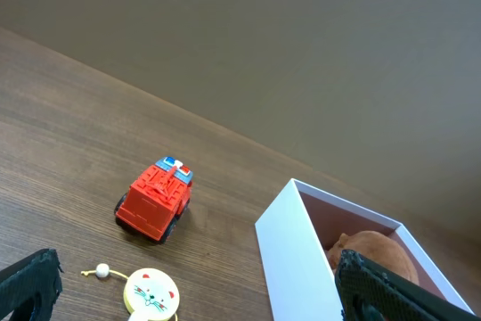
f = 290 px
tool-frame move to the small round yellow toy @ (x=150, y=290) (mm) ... left 43, down 144, forward 109
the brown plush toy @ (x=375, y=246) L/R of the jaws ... right
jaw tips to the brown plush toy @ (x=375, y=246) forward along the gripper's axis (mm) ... 195
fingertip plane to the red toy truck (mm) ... 153
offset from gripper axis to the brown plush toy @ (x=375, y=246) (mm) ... right 212, down 172
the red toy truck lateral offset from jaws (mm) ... left 44
